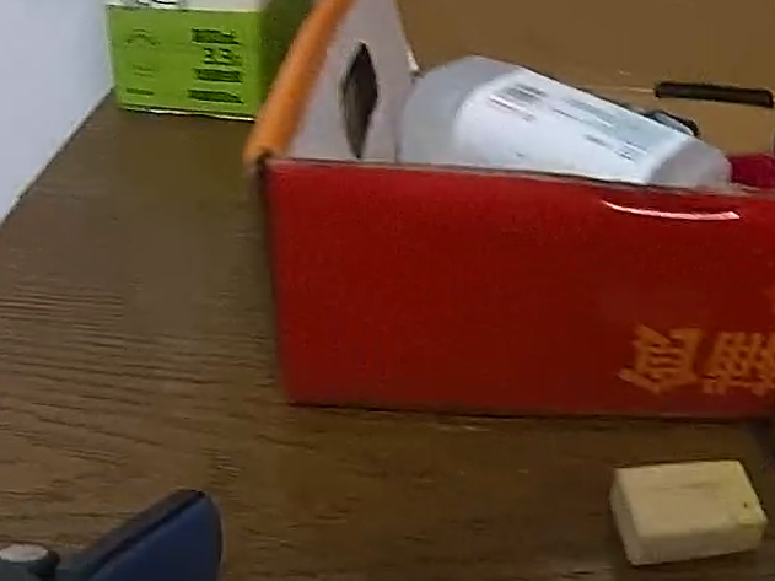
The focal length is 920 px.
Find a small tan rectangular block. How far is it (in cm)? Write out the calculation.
Position in the image: (689, 514)
Edges: (611, 519), (761, 504)
Size in pixels = √((761 − 611)² + (519 − 504)²) = 151 px
True size ≈ 3.5 cm
Depth = focal length × true size / size in pixels = 920 × 3.5 / 151 = 21.3 cm
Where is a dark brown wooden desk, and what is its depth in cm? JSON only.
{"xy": [57, 385], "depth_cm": 23.1}
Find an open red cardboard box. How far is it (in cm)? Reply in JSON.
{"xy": [523, 299], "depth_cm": 21.1}
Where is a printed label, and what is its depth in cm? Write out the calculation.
Position in the image: (548, 133)
Edges: (464, 102), (658, 166)
Size in pixels = √((658 − 464)² + (166 − 102)²) = 204 px
True size ≈ 5.4 cm
Depth = focal length × true size / size in pixels = 920 × 5.4 / 204 = 24.4 cm
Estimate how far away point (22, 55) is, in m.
0.542
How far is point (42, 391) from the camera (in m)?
0.230
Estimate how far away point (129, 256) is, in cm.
28.6
